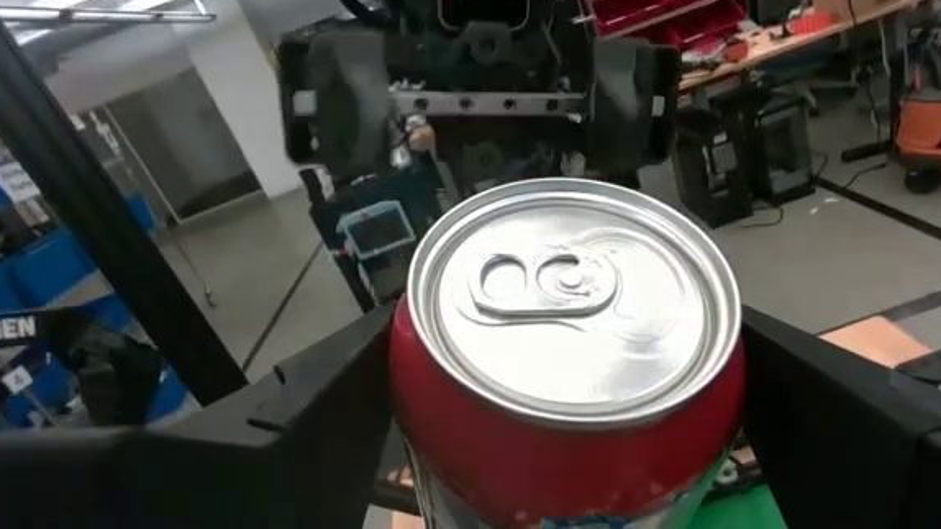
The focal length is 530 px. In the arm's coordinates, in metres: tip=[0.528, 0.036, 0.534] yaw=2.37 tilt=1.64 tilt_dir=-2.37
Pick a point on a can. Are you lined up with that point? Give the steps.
Can: pixel (568, 367)
Spot straight below the gripper: (558, 326)
Error right in the image ≈ 0.002 m
Error up in the image ≈ -0.030 m
Image right, in the arm's axes = (cos(yaw), sin(yaw)) = (cos(2.37), sin(2.37)) = (-0.717, 0.697)
Image up, in the arm's axes = (-sin(yaw), cos(yaw)) = (-0.697, -0.717)
Move = error right · image right + error up · image up = 0.002 · (-0.717, 0.697) + (-0.030) · (-0.697, -0.717) = (0.019, 0.023) m
New position = tip + move = (0.528, 0.036) + (0.019, 0.023) = (0.547, 0.059) m
Length of the move = √(0.019² + 0.023²) = 0.030 m
Lined up (within 0.02 m)? 0.030 ≥ 0.02, so no
